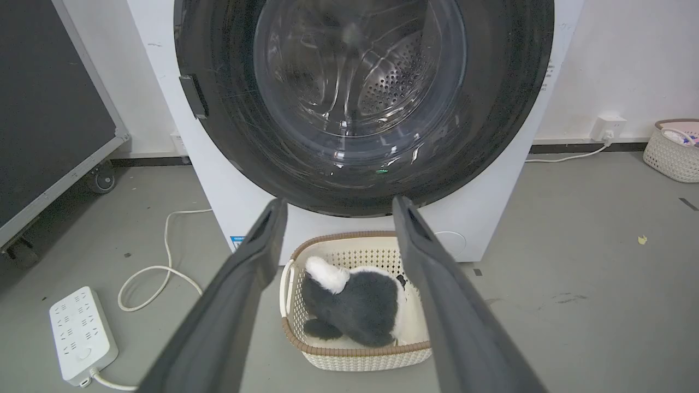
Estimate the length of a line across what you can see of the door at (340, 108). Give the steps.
Physical span ≈ 47.5 cm
Opposite edges: (191, 108), (531, 108)
Span in the image = 531 − 191 = 340 px
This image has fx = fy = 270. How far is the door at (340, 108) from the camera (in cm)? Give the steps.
Distance = focal length × physical span / span in the image = 270 × 47.5 / 340 = 37.7 cm
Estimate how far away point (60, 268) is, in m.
0.739
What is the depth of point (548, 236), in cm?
74.5
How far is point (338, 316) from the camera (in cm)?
50.6
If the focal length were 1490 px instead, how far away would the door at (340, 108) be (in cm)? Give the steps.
Distance = focal length × physical span / span in the image = 1490 × 47.5 / 340 = 208.2 cm
